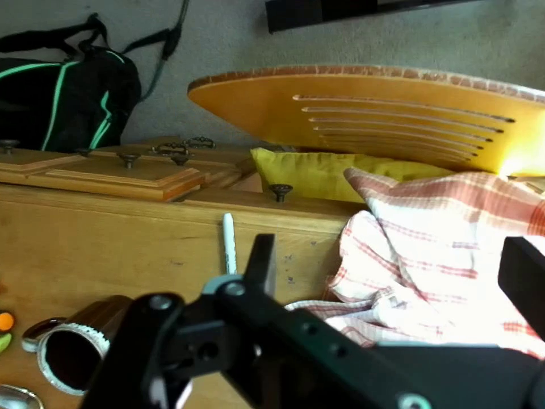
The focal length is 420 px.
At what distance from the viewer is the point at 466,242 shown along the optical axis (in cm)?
38.4

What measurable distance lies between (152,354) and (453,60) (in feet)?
3.57

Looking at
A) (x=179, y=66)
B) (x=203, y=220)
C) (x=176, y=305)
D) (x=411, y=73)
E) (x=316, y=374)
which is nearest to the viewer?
(x=316, y=374)

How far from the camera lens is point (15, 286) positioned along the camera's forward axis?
52.7 centimetres

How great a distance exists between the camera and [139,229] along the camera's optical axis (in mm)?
476

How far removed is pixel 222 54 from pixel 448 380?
1151 millimetres

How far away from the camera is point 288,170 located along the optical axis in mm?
661

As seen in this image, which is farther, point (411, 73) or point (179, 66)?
point (179, 66)

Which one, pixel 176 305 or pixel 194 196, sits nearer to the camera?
pixel 176 305

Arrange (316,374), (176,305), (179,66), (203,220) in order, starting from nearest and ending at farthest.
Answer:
(316,374)
(176,305)
(203,220)
(179,66)

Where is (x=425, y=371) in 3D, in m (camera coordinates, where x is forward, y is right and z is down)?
(0.086, 0.032, 0.035)

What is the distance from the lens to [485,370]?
85mm

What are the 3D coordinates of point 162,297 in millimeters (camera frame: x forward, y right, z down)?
(111, -29, 24)

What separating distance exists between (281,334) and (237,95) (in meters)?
0.35

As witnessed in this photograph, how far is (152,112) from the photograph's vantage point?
4.016 feet

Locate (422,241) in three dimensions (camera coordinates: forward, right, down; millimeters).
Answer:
(395, 146, 36)

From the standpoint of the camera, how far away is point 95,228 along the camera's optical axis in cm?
48.9

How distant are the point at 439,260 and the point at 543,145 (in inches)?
5.88

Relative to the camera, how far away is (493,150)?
44.8 cm

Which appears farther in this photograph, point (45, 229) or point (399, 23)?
point (399, 23)

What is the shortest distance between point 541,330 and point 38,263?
0.53 m

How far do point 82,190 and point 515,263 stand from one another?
0.48 metres

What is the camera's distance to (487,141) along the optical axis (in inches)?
16.77
